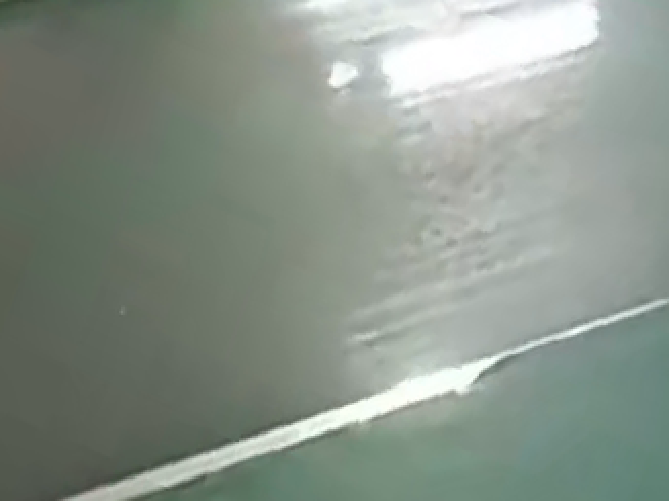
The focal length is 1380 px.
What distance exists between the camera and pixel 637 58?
77.35 inches

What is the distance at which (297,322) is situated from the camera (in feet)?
5.503

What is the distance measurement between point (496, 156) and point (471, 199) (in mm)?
42

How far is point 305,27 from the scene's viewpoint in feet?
5.187

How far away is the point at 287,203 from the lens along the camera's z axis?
5.394 feet

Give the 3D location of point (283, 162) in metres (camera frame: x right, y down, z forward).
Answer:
(-0.059, -0.103, 1.620)

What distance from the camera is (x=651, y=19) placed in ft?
6.307

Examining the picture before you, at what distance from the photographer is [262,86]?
1.573m

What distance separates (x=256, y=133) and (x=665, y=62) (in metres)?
0.701

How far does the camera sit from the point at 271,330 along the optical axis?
1.666 m

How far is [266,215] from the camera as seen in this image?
64.42 inches

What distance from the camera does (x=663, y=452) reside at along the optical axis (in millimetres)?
679

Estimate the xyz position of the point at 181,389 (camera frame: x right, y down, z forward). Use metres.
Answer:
(-0.177, 0.161, 1.603)

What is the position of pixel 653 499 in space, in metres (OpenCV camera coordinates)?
(0.154, 0.121, 0.660)

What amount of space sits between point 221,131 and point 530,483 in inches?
37.64
